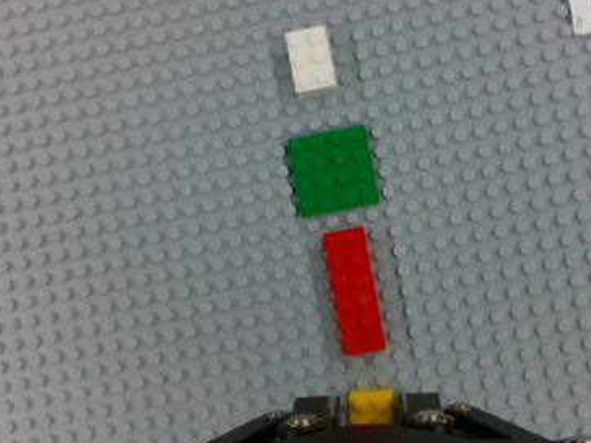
depth of point (13, 435) = 0.307m
point (359, 174) z-depth = 0.282m
point (159, 96) depth from viewpoint = 0.305m
